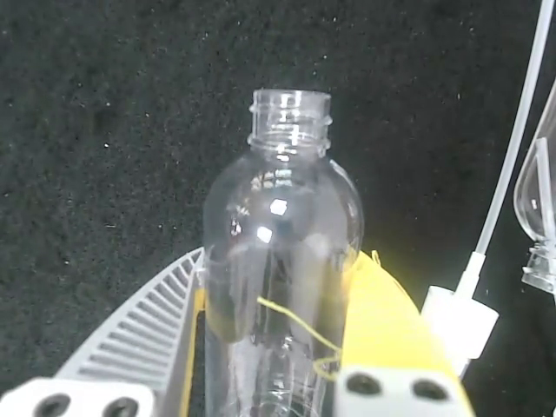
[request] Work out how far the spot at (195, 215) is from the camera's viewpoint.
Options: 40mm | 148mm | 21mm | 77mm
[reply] 148mm
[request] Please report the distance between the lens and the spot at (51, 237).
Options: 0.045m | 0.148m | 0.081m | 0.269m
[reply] 0.148m
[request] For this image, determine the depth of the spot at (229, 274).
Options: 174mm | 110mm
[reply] 110mm
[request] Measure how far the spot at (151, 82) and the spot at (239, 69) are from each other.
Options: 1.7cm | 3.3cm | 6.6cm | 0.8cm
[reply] 3.3cm
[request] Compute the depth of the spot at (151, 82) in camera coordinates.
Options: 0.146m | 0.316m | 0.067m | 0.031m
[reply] 0.146m
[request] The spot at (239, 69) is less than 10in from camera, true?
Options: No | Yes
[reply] Yes
